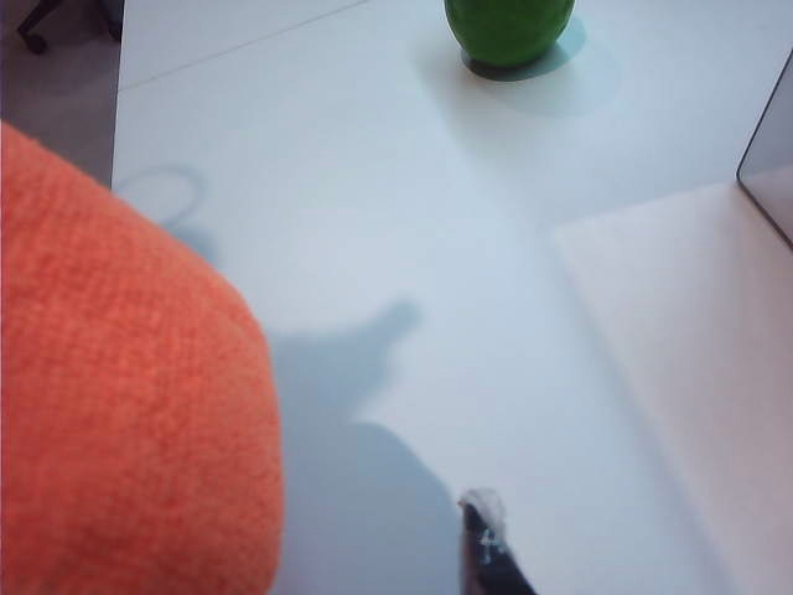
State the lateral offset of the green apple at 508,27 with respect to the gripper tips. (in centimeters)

Roughly 6.4 cm right.

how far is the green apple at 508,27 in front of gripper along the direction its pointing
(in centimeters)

30.5 cm in the pointing direction.

